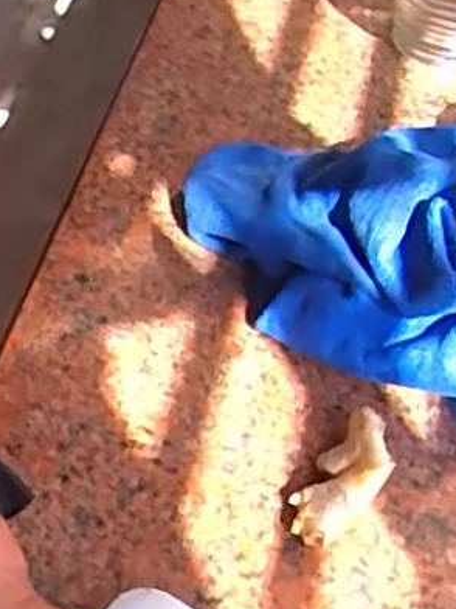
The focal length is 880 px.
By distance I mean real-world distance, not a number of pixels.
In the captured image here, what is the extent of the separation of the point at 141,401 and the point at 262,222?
11.3 cm

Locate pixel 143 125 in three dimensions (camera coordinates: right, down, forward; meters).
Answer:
(-0.053, -0.111, 0.549)

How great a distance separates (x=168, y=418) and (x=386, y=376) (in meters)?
0.109

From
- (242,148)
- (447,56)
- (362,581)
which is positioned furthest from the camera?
(447,56)

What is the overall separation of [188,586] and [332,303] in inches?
6.02

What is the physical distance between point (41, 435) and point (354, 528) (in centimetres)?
15.2

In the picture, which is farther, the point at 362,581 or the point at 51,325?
the point at 51,325

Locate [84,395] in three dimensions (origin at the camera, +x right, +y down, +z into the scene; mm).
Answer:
(-71, 45, 432)

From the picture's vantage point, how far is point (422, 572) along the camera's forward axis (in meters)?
0.398

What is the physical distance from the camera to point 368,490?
0.402 meters

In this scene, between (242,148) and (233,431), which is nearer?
(233,431)

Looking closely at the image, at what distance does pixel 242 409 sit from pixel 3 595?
6.81 inches

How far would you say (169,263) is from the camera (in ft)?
1.600

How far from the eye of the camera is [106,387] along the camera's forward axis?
43.6 centimetres

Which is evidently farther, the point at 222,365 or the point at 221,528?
the point at 222,365

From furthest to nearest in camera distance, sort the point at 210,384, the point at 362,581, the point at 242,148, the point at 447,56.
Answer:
the point at 447,56
the point at 242,148
the point at 210,384
the point at 362,581

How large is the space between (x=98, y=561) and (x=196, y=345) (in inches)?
4.86

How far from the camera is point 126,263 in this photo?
48.4cm

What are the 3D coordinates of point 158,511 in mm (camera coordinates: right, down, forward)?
(-32, 95, 401)

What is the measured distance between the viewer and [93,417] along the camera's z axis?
42.6 cm

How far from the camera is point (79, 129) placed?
5.759ft

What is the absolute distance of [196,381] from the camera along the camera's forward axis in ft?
1.457

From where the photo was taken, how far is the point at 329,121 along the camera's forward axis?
1.860 feet
